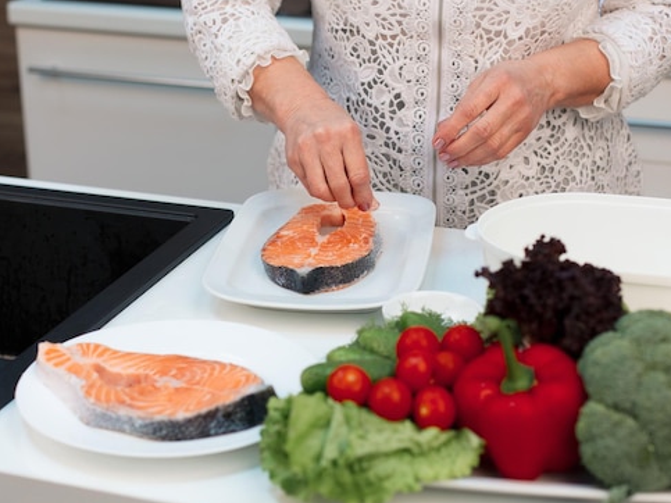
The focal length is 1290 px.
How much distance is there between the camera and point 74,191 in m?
1.66

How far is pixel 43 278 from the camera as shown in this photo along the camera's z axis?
65.1 inches

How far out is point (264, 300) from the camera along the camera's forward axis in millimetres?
1297

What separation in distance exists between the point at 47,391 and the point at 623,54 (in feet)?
2.61

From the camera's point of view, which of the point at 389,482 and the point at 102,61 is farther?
the point at 102,61

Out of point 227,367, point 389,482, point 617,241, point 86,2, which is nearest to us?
point 389,482

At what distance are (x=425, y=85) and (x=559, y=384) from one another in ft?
2.36

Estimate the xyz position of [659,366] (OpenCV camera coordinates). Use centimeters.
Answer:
(23, 8, 91)

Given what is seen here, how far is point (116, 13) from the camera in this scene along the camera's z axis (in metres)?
2.47

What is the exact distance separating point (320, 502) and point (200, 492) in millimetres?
97

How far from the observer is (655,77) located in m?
1.57

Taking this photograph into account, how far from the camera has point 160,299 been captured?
136cm

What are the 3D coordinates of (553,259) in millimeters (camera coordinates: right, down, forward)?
(172, 6, 1013)

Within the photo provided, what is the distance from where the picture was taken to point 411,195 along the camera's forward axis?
1.56 meters

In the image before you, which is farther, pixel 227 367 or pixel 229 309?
pixel 229 309

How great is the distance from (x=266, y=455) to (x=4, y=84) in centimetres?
282

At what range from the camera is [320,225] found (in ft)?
4.73

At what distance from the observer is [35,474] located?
3.42 ft

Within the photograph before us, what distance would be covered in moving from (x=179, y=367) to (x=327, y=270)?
0.25 metres

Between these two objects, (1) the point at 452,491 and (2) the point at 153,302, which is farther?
(2) the point at 153,302

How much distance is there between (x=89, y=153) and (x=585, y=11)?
4.35 feet

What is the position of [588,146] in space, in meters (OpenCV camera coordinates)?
(0.33, -0.13, 1.65)

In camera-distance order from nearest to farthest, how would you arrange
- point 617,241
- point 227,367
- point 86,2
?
point 227,367 → point 617,241 → point 86,2
